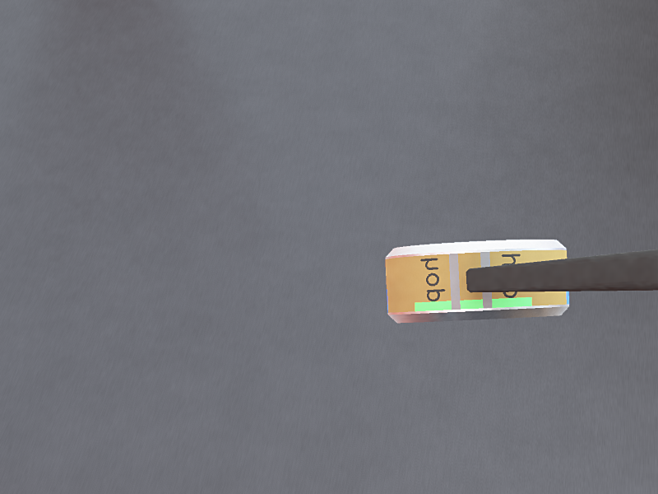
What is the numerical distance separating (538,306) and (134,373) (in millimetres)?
1415

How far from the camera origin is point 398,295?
768mm

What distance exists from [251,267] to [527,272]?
1.565 metres

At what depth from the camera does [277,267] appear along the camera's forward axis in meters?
2.275

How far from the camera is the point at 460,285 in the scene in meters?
0.746

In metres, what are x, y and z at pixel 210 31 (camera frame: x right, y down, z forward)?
(-0.194, -0.351, 2.732)

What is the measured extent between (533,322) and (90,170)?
70.0 centimetres

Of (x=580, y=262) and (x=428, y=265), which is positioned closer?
(x=580, y=262)

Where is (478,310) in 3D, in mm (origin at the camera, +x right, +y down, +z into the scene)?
(66, 28, 745)

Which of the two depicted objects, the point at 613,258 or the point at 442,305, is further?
the point at 442,305

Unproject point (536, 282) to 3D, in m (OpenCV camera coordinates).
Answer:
(0.089, 0.015, 0.718)

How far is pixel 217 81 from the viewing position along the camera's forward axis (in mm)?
2622

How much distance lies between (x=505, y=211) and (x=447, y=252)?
162.7cm

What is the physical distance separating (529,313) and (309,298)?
1478 mm

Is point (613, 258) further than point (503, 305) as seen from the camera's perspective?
No

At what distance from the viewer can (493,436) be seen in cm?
202.7

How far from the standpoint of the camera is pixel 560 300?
2.506ft

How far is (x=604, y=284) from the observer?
699 mm

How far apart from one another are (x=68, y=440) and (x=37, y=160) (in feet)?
1.893

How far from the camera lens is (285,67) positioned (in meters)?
2.648

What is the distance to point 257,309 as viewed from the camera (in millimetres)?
2210
